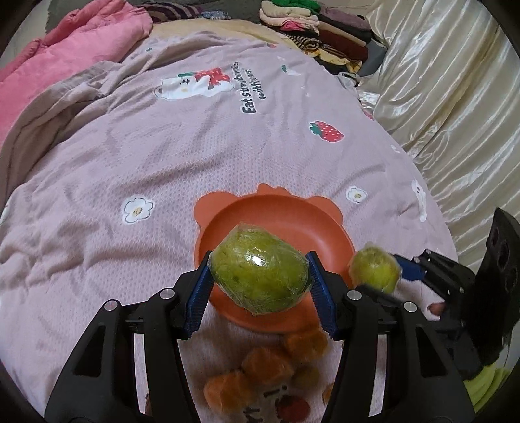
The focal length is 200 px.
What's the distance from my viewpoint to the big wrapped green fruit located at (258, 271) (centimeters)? Its depth is about 9.0 centimeters.
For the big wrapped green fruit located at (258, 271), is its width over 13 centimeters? nope
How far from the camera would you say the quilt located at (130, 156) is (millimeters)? It's 186 millimeters away.
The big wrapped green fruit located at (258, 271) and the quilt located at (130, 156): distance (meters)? Just about 0.195 meters.
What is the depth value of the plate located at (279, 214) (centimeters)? Around 21.3 centimeters.
